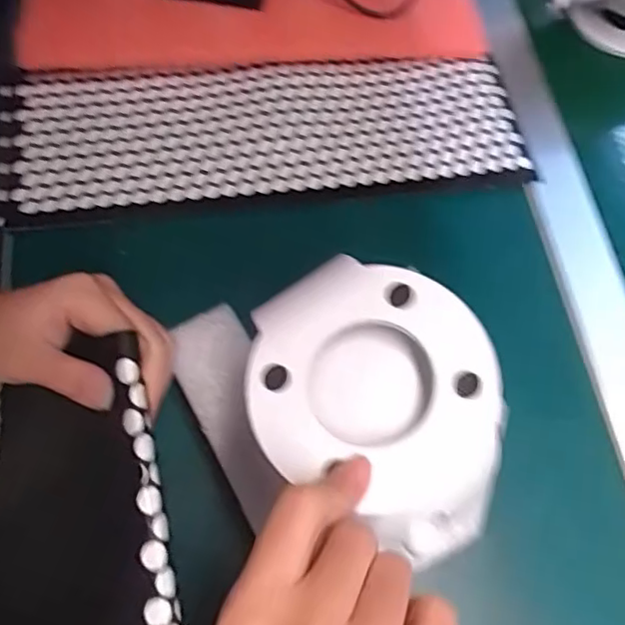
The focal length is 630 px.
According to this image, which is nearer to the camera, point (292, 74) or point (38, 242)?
point (38, 242)

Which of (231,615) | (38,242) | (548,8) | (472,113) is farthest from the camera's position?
(548,8)

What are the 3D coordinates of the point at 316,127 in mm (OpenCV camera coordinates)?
(3, -130, 438)

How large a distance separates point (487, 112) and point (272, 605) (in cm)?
37.4

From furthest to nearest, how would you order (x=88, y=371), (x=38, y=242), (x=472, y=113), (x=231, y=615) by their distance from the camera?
(x=472, y=113) → (x=38, y=242) → (x=88, y=371) → (x=231, y=615)

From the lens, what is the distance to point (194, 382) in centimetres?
33.6

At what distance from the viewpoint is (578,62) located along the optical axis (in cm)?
52.2

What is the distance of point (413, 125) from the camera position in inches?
17.45

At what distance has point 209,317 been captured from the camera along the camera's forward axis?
34.6 centimetres

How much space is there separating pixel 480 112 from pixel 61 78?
0.298 metres

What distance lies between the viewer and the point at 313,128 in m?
0.438

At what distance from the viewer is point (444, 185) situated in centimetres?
42.3

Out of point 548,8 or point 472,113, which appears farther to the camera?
point 548,8

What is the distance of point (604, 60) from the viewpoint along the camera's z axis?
505 mm

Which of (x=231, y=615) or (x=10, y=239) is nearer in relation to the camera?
(x=231, y=615)

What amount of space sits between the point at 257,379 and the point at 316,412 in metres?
0.026

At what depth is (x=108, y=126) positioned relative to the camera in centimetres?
43.7

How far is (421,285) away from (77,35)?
1.139 feet

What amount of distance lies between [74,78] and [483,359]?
14.29 inches

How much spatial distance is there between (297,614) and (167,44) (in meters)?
0.397

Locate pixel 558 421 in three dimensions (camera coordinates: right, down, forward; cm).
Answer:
(16.4, 7.3, 41.5)

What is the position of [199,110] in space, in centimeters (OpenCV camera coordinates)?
(-8.0, -14.2, 44.0)

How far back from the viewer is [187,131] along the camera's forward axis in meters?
0.437
